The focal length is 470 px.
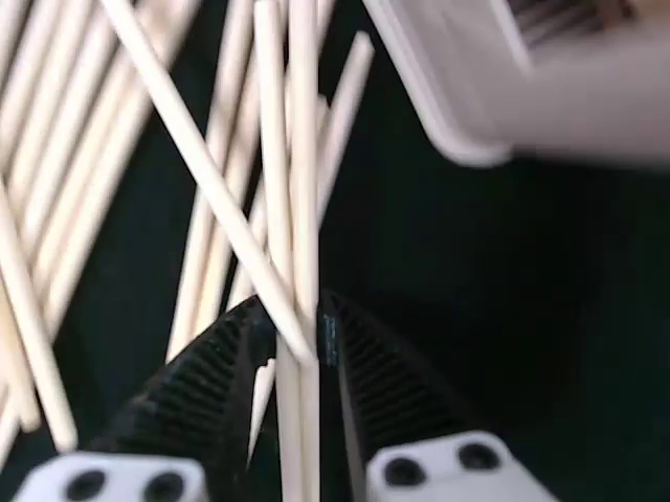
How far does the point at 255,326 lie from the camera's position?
11.6 cm

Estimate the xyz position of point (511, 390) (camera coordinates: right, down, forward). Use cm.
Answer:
(6.0, 4.9, 15.8)

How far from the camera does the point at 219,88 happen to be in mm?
128

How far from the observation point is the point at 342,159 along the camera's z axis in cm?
13.6

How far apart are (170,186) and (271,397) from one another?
0.070 m

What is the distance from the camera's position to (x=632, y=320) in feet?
0.515

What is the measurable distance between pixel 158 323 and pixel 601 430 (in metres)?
0.152

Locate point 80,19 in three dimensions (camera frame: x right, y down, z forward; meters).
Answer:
(-0.063, -0.057, 0.121)

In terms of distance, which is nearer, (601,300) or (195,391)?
(195,391)

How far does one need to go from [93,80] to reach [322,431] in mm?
122

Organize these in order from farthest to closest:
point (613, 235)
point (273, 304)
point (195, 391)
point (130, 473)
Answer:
point (613, 235)
point (273, 304)
point (195, 391)
point (130, 473)

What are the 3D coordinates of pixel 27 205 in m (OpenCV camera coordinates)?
(-0.082, -0.010, 0.130)

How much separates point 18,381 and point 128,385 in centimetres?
3.1

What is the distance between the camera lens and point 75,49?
0.124m

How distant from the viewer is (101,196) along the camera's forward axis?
0.429ft

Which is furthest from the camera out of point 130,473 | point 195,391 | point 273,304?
point 273,304

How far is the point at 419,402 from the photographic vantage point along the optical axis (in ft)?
0.301

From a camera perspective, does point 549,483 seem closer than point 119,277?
No

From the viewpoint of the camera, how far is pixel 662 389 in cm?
16.4

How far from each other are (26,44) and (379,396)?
0.403ft

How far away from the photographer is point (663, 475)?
6.79 inches

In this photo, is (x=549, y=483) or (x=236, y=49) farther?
(x=549, y=483)

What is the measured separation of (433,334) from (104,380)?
10.1cm
